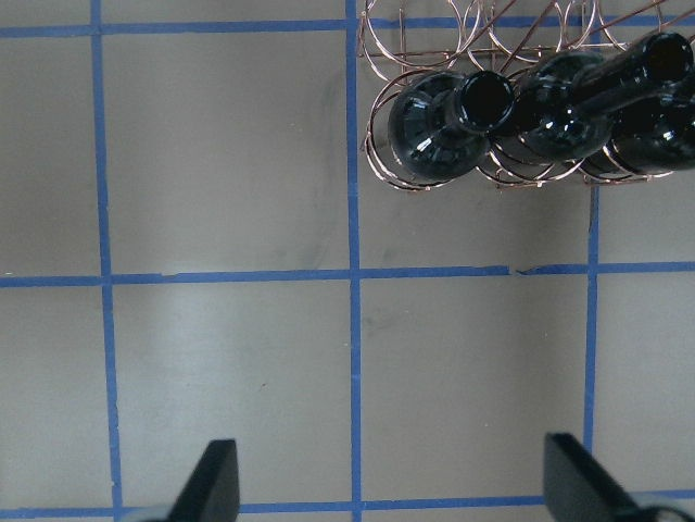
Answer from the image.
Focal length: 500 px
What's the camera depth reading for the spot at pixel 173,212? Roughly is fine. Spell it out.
Forty-nine centimetres
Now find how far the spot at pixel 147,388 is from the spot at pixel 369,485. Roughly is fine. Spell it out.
Twenty-five centimetres
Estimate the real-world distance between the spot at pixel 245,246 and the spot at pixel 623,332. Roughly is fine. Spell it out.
Thirty-nine centimetres
